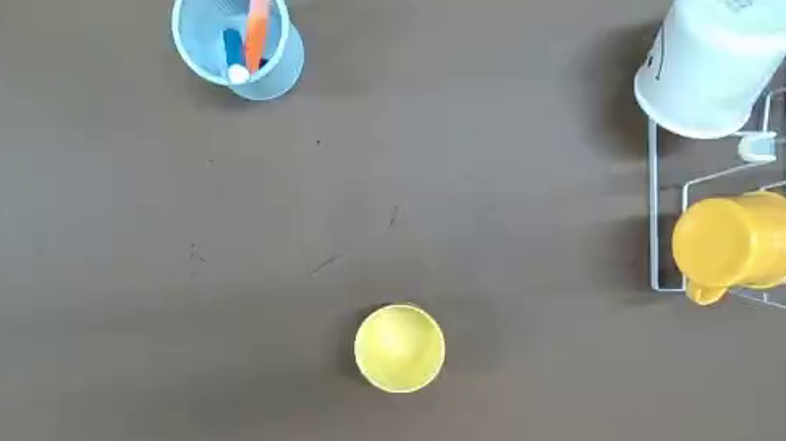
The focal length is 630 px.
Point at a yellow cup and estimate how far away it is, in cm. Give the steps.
Position in the image: (398, 348)
Edges: (353, 348), (445, 348)
Apparent size = 445 - 353 = 92 px
Real size ~ 8.5 cm
Distance from the camera = focal length * real size / apparent size = 630 * 8.5 / 92 = 58.2 cm
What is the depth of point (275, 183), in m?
0.588
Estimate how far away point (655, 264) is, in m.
0.590
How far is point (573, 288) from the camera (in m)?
0.601
